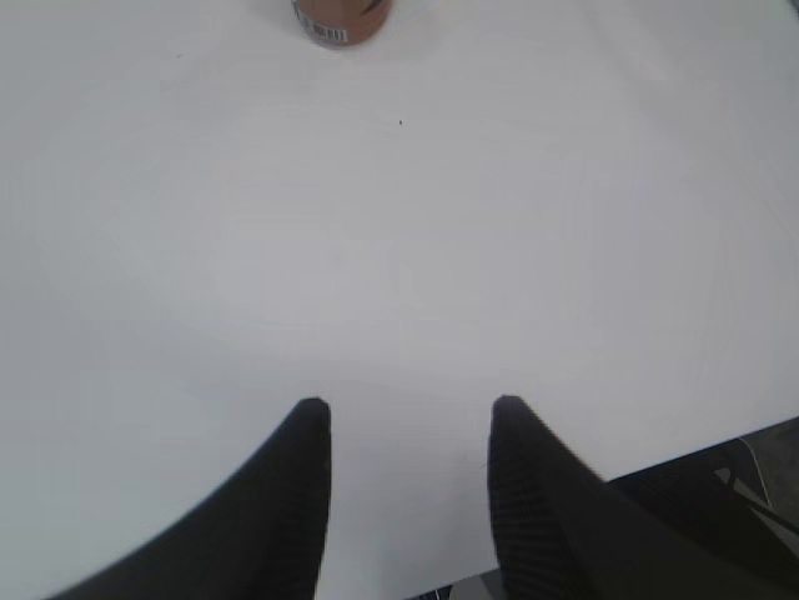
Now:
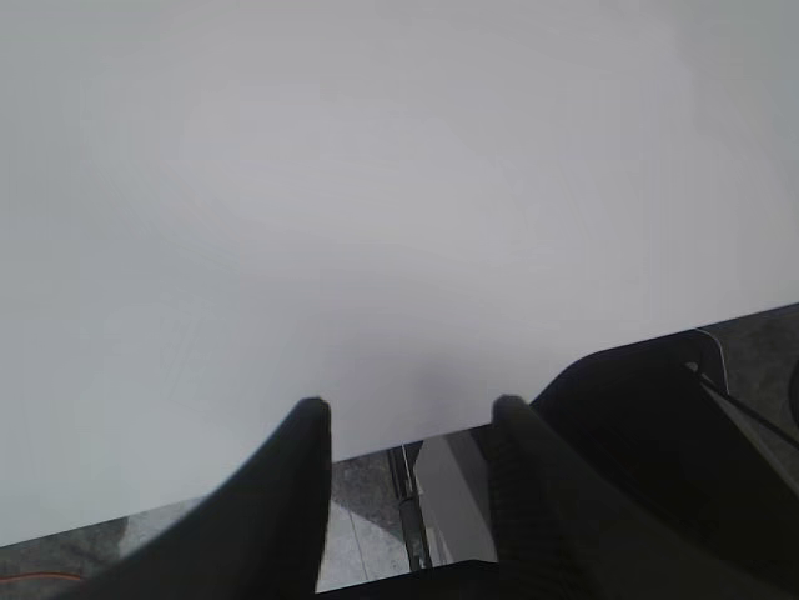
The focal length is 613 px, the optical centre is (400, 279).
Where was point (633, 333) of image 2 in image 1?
[646, 459]
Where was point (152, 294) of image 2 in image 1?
[175, 452]
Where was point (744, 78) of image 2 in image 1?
[714, 210]
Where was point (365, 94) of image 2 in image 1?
[367, 251]
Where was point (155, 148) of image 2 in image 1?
[178, 314]
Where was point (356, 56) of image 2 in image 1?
[357, 219]
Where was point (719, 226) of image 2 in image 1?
[714, 348]
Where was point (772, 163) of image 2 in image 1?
[754, 285]
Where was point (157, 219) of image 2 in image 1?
[180, 379]
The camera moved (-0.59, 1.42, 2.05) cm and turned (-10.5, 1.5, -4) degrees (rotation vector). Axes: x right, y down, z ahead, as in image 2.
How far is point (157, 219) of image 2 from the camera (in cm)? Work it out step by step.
In image 1: (180, 379)
Lens distortion: small
With the camera's turn undone = (180, 379) rotated by (10.5, -1.5, 4) degrees = (162, 250)
Disparity in y = 250 − 219 = 31 px
Pixels from centre = 250 − 279 = -29 px
Depth = (focal length × move down − pixels from centre × move ahead) / disparity = (613 × 1.42 − (-29) × 2.05) / 31 = (870.46 − (-59.45)) / 31 = 929.91 / 31 = 30.0 cm
